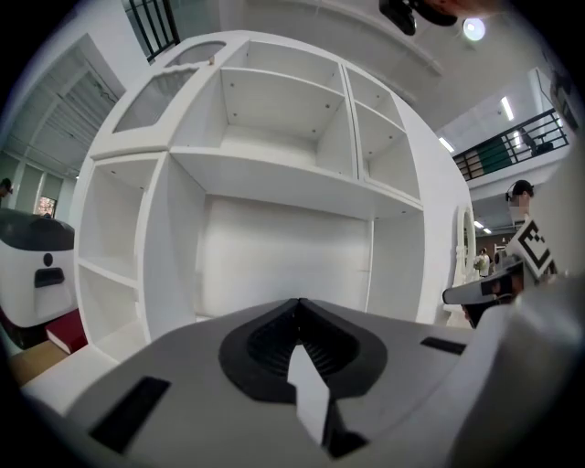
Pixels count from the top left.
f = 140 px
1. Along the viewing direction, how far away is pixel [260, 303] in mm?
The depth is 484 millimeters.
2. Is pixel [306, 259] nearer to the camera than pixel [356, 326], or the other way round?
Pixel [356, 326] is closer.
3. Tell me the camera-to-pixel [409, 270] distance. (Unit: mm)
Around 382 millimeters.
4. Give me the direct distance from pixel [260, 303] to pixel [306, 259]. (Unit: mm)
It's about 249 millimeters.
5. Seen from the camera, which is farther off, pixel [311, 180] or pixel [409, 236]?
Pixel [409, 236] is further.
